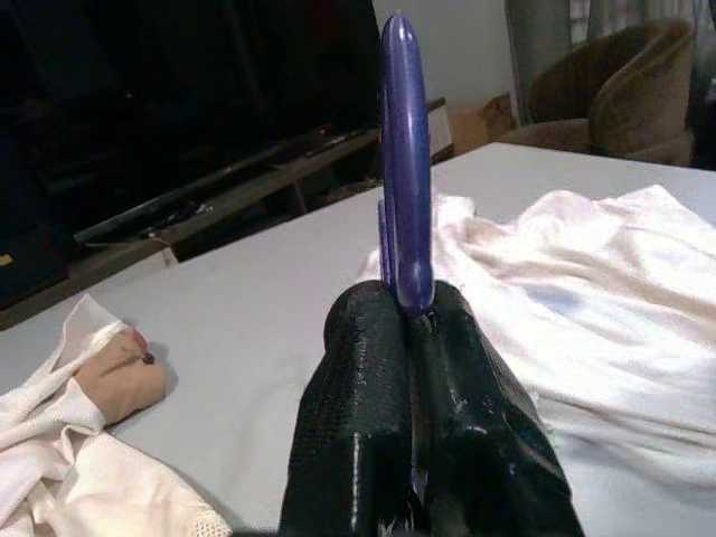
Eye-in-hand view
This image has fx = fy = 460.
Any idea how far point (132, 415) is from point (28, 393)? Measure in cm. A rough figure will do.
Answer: 10 cm
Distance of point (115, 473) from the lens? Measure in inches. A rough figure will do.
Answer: 12 in
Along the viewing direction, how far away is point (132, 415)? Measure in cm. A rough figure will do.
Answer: 39 cm
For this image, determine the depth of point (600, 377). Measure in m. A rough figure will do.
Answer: 0.25 m
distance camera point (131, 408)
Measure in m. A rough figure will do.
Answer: 0.38 m
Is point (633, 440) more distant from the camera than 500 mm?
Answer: Nope
